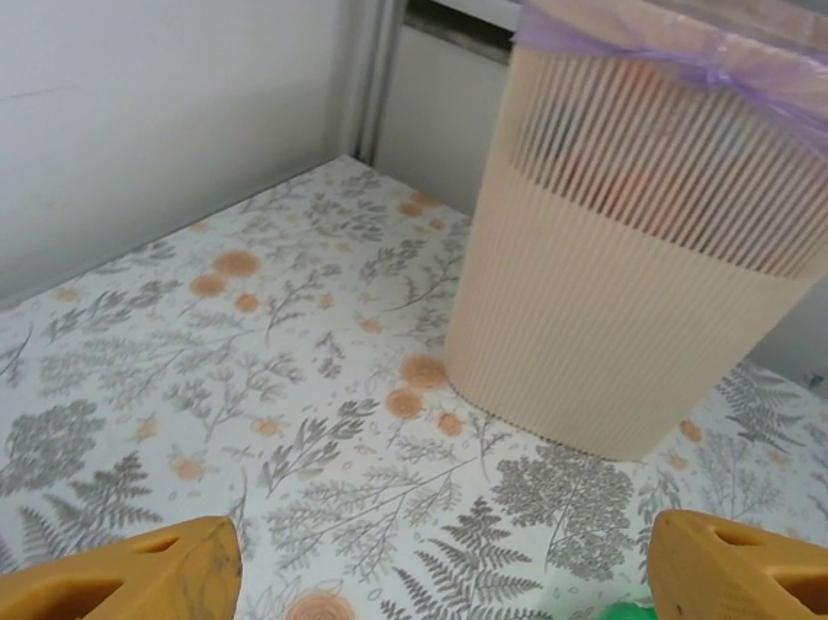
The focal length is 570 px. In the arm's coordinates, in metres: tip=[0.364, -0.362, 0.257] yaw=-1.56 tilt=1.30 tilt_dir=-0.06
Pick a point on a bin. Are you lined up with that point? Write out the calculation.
Bin: pixel (658, 257)
Spot straight below the gripper: below the image
Offset right in the image ≈ 0.144 m
Offset up in the image ≈ 0.224 m
Image right, in the arm's axes = (cos(yaw), sin(yaw)) = (cos(-1.56), sin(-1.56)) = (0.011, -1.000)
Image up, in the arm's axes = (-sin(yaw), cos(yaw)) = (1.000, 0.011)
Move = offset right * image right + offset up * image up = 0.144 * (0.011, -1.000) + 0.224 * (1.000, 0.011) = (0.226, -0.142) m
New position = tip + move = (0.364, -0.362) + (0.226, -0.142) = (0.590, -0.504) m
Length of the move = sqrt(0.226^2 + (-0.142)^2) = 0.267 m
Lined up (within 0.02 m)? 0.267 >= 0.02, so no
